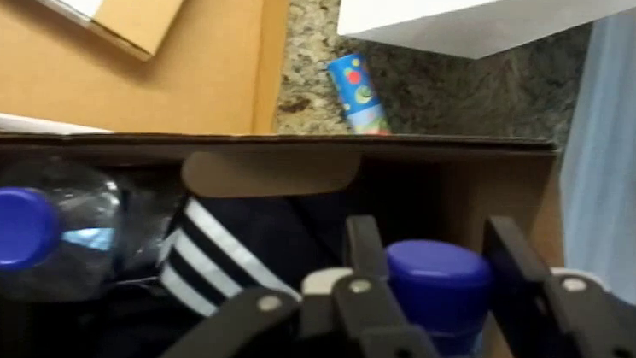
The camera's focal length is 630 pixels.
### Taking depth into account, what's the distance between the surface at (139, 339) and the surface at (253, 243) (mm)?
87 mm

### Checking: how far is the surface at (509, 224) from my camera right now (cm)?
16.0 cm

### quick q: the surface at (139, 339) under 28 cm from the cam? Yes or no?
no

